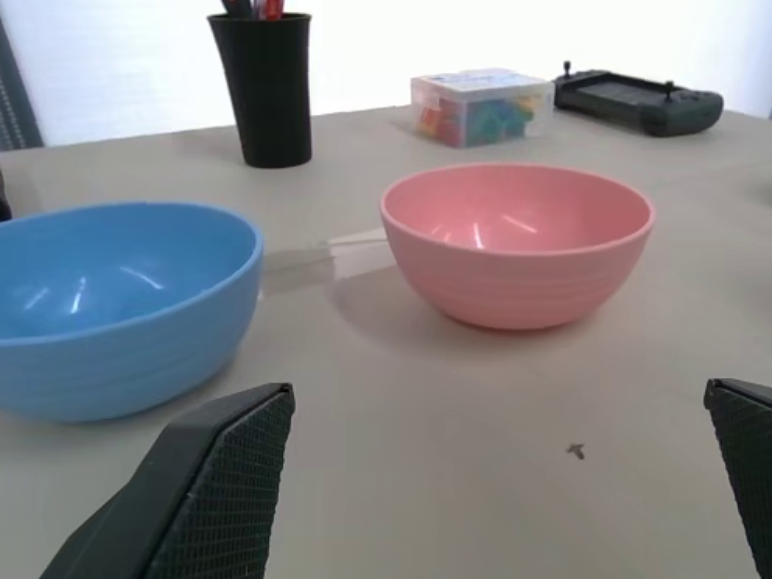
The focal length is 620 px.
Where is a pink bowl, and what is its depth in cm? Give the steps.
Location: (495, 259)
Edges: (391, 246), (643, 246)
Size in the image = 643 - 391 = 252 px
Real size ≈ 11.4 cm
Depth = focal length · real size / size in the image = 620 · 11.4 / 252 = 28.0 cm
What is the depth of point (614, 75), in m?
0.754
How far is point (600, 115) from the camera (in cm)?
71.6
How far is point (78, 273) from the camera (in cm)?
30.1
